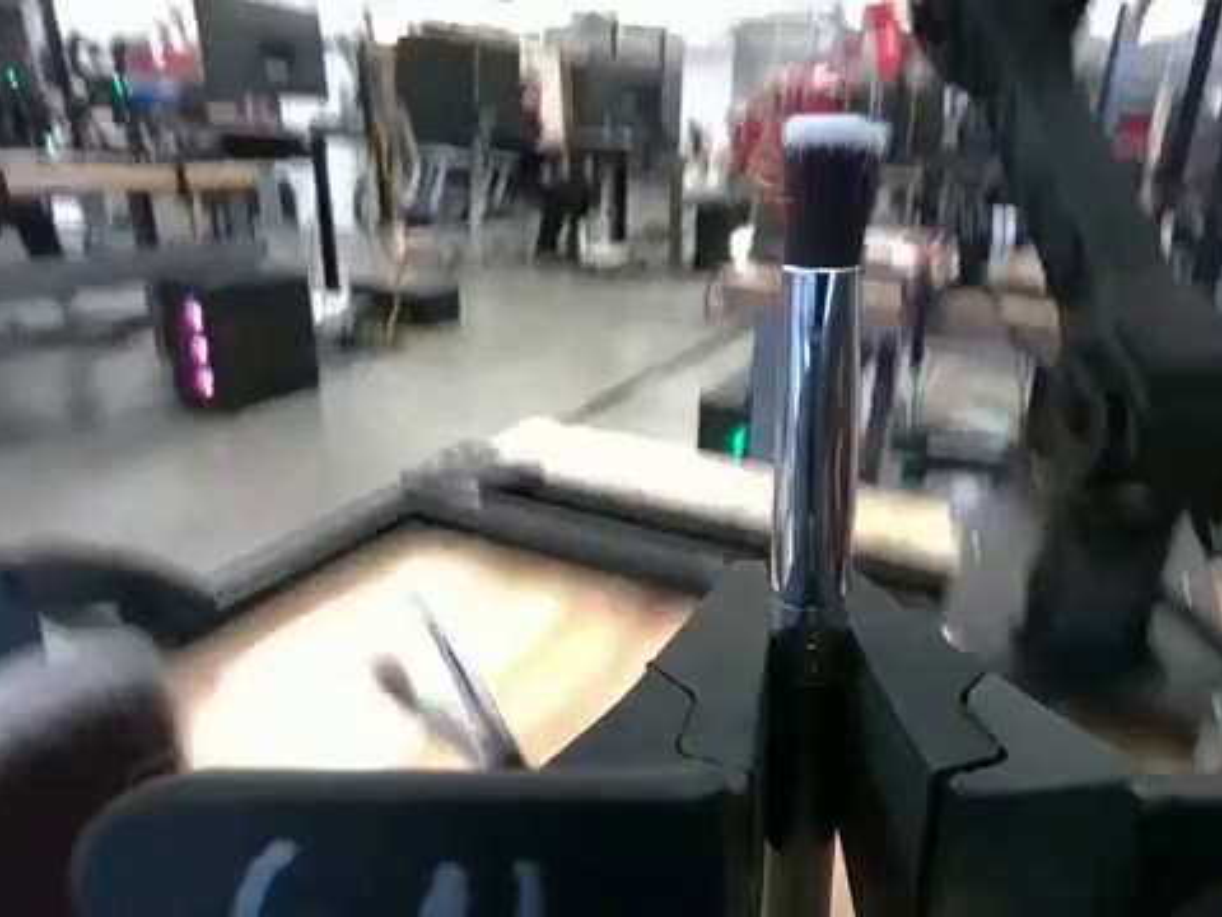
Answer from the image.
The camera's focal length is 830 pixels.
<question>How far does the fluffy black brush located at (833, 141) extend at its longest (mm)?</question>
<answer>Approximately 13 mm.</answer>
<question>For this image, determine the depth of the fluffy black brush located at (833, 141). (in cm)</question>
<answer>Roughly 7.1 cm from the viewpoint.</answer>
